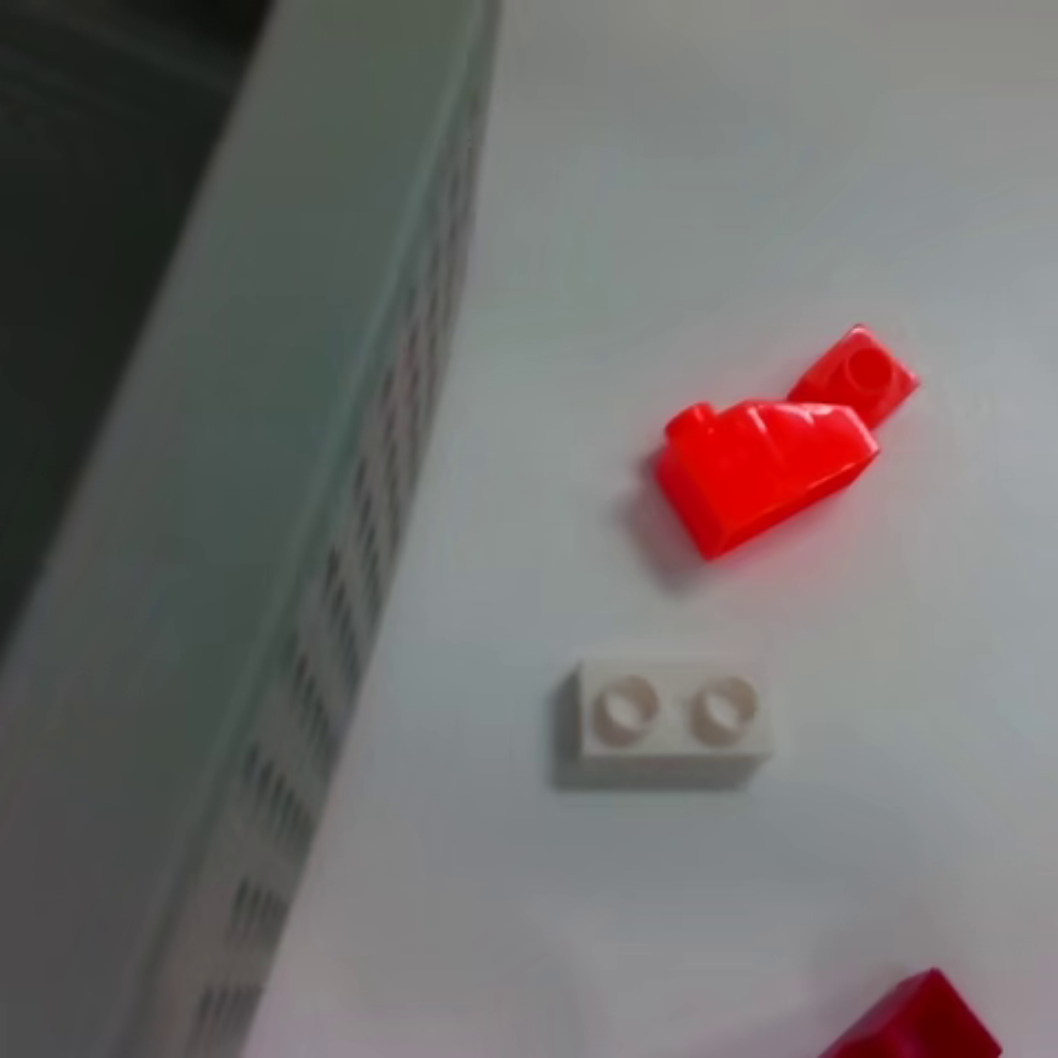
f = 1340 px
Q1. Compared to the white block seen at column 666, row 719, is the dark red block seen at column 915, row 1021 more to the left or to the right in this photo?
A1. Right

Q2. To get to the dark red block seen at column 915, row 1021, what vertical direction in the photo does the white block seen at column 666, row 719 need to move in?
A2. Down

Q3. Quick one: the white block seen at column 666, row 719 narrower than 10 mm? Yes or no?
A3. No

